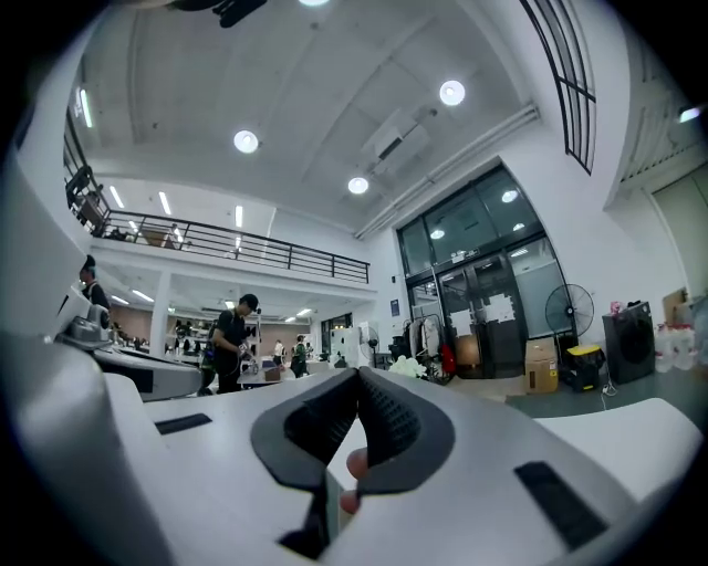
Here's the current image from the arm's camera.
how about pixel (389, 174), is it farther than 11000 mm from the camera no
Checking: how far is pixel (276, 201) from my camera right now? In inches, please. 178.1 in
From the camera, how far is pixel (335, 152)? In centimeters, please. 405.0 cm
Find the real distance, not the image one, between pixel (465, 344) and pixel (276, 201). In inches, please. 256.9 in
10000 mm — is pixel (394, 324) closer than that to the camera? yes
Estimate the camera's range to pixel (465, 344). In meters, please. 3.474 m
